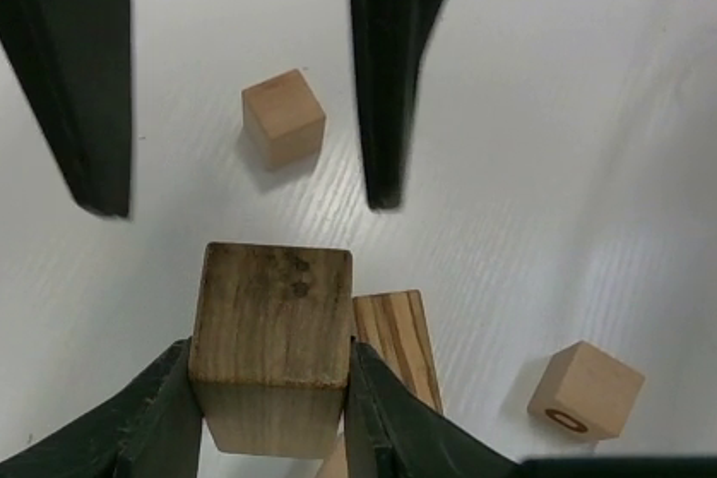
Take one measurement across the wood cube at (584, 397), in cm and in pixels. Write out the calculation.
Actual size ≈ 3.7 cm
Endpoints: (568, 432), (607, 353)
Apparent size = √((607 − 568)² + (432 − 353)²) = 88 px
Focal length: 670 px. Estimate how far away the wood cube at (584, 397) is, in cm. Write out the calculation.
Depth = focal length × actual size / apparent size = 670 × 3.7 / 88 = 28.2 cm
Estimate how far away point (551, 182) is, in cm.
33.3
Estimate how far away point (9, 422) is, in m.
0.283
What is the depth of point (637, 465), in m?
0.034
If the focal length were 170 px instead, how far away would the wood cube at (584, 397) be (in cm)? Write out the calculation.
Depth = focal length × actual size / apparent size = 170 × 3.7 / 88 = 7.1 cm
